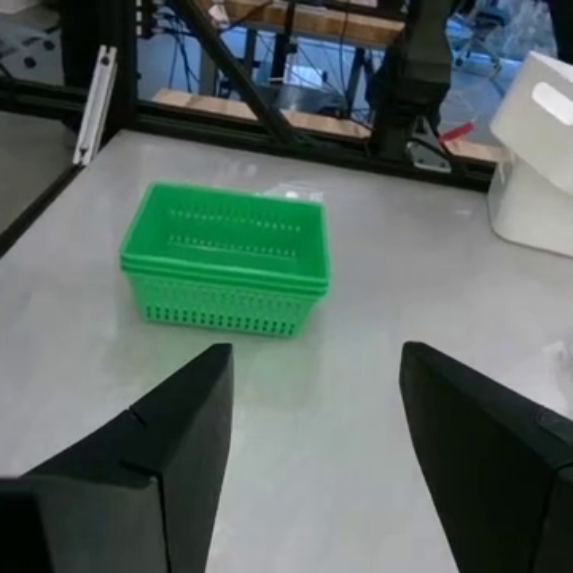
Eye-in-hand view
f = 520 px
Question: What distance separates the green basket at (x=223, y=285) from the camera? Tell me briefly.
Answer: It's roughly 14.6 inches from the lens.

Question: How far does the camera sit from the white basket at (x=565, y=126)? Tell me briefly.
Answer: Its depth is about 20.0 inches.

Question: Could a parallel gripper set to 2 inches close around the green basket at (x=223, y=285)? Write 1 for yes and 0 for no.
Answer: 0

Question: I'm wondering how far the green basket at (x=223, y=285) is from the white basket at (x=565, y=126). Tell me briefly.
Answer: About 15.1 inches.

